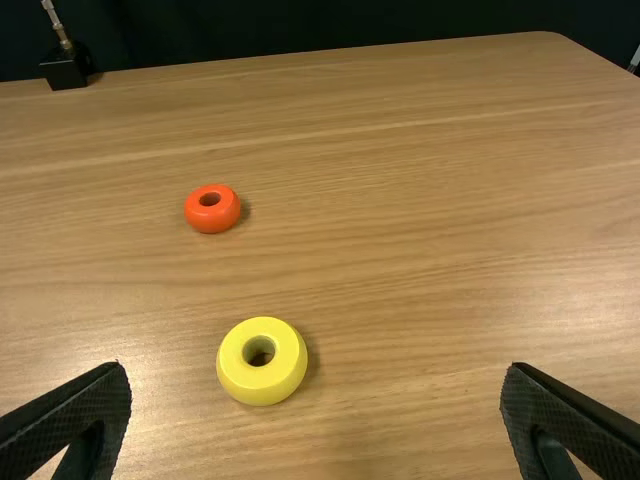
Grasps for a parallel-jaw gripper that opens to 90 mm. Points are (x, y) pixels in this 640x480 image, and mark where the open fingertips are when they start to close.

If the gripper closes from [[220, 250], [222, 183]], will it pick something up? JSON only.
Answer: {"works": true}

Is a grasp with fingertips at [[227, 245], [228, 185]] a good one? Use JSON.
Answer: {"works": true}

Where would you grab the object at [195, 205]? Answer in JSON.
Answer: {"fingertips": [[173, 225], [253, 204]]}

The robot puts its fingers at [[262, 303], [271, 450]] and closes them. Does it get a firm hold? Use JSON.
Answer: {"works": true}

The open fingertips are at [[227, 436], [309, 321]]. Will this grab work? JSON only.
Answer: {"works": true}

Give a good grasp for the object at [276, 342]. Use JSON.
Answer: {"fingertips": [[201, 388], [324, 348]]}

